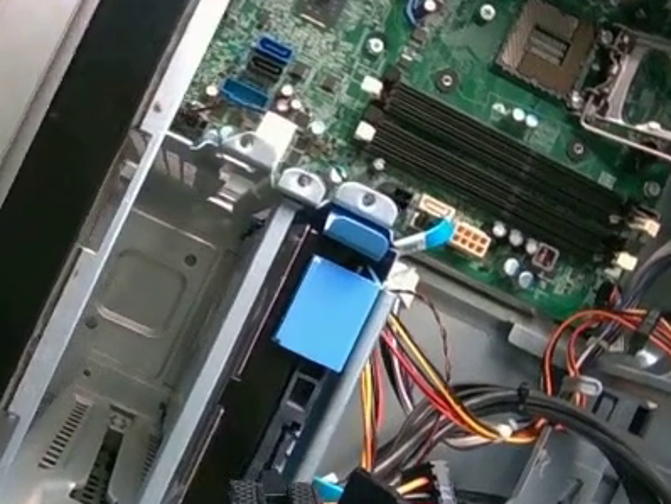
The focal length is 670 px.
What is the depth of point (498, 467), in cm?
34.6
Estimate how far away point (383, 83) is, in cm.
30.9
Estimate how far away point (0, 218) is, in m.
0.16
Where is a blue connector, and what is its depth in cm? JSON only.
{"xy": [240, 91], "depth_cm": 31.7}
